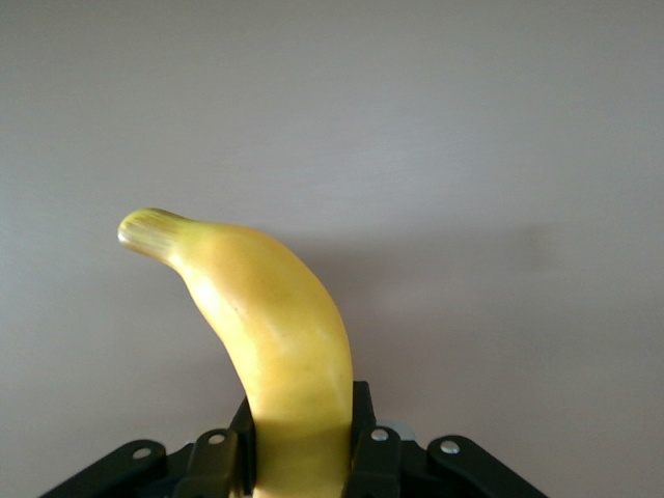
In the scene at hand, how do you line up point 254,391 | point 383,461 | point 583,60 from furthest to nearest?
point 583,60 > point 254,391 > point 383,461

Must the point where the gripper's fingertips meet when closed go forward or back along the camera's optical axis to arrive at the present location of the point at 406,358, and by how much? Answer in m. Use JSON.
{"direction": "forward", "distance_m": 0.085}

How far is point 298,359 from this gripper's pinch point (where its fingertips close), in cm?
4.9

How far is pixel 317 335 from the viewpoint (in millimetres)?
128

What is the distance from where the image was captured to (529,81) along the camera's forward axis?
23.4 centimetres

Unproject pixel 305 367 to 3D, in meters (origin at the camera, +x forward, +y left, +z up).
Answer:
(0.125, 0.009, -0.036)

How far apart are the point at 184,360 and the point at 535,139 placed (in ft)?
0.83

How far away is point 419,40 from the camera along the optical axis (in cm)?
23.3

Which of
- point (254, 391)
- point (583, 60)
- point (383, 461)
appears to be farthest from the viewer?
point (583, 60)

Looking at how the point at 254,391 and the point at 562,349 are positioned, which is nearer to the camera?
the point at 254,391

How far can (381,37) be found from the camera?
0.767 feet

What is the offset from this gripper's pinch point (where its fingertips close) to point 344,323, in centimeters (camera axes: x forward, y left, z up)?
(8.4, -1.6, 1.9)

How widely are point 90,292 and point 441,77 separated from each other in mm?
251

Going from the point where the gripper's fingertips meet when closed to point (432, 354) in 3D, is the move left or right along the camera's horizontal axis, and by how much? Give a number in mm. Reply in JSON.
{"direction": "right", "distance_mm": 70}

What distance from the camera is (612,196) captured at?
0.24 meters

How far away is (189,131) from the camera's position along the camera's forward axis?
0.24 m

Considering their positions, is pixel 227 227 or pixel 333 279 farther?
pixel 333 279

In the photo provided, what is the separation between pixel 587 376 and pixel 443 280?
10.9 cm

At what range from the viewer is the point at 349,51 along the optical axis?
235mm

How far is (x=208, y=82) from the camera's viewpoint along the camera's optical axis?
238mm

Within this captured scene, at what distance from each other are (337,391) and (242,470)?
1.44 inches

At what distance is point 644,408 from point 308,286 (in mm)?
247

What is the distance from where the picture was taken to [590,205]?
23.9 centimetres

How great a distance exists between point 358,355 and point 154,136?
0.18 metres

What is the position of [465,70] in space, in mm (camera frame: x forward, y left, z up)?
(234, -76, 108)

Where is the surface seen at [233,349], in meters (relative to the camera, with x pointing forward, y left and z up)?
(0.131, 0.033, -0.031)

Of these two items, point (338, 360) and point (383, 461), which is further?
point (338, 360)
